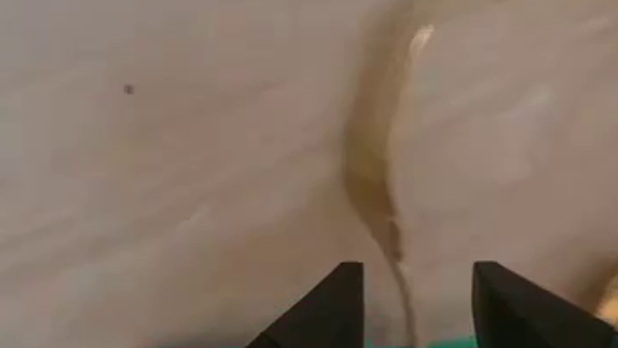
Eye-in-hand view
- Work out how far the spot at pixel (357, 259) is from the spot at pixel (157, 186).
[a] 5cm [b] 11cm
- [a]
- Work out how far the spot at pixel (554, 163) is from the spot at pixel (266, 149).
[a] 4cm [b] 8cm
- [b]
- Work out how far the spot at pixel (414, 334) is from the spot at pixel (341, 257). (Unit: cm)
- 3cm
- Work out how far the spot at pixel (266, 149) is from the camera's viewpoint.
[a] 13cm [b] 9cm
- [a]
- What's the depth of the spot at pixel (157, 186) in this frame?
[a] 3cm [b] 26cm [c] 6cm [d] 13cm
- [d]
- Tell me the distance between the camera and the spot at pixel (554, 163).
[a] 49cm [b] 27cm [c] 15cm
- [c]
- I want to know how far the spot at pixel (88, 236) is from the camera.
[a] 6cm [b] 25cm [c] 13cm [d] 3cm
- [c]
- The spot at pixel (357, 259) is less than 30cm from camera, true?
[a] No [b] Yes
- [b]
